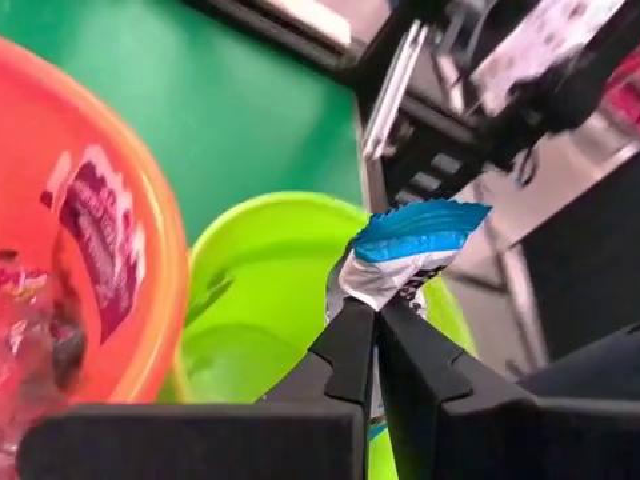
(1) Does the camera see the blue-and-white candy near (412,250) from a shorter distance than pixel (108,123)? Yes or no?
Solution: yes
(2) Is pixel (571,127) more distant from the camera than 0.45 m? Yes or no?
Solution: yes
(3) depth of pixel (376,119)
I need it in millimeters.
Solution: 481
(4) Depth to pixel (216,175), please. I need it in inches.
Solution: 13.7
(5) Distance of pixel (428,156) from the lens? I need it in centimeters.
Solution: 60.3
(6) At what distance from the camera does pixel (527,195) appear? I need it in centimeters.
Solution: 279.6
